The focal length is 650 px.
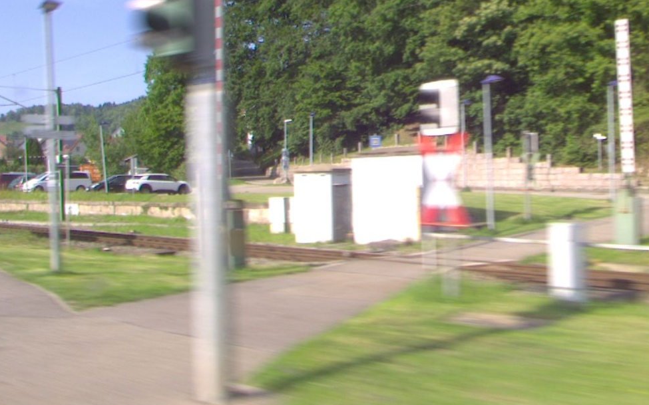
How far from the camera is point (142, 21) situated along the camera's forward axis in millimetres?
4525

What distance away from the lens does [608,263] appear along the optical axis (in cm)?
1445

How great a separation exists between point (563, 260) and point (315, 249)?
13459mm

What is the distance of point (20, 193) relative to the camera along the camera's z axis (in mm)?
56261

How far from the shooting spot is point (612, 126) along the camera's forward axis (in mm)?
37453

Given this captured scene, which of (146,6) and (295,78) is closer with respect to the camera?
(146,6)

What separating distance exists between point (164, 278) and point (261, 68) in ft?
232

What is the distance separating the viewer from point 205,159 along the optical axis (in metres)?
4.79

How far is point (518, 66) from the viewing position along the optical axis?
41227 mm

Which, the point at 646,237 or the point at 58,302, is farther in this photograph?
the point at 646,237

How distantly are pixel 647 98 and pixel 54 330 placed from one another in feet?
121

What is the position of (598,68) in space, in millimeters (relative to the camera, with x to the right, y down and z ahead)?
(16011, -7582, 36255)

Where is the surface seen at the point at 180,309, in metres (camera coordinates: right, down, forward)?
(-1.90, 1.39, 9.23)

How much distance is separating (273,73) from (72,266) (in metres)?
64.5

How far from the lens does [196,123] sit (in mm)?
4739

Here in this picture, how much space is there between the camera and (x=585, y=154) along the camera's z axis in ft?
127

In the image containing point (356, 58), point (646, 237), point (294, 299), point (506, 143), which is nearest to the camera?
point (294, 299)

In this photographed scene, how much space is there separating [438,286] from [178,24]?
5.64 metres

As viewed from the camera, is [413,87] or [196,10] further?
[413,87]

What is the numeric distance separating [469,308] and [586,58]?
113 feet

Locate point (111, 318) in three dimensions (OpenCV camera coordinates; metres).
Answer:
(-2.59, 1.38, 8.62)

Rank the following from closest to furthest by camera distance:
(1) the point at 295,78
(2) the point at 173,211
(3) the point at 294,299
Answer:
(3) the point at 294,299, (2) the point at 173,211, (1) the point at 295,78

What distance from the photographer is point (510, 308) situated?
26.0ft
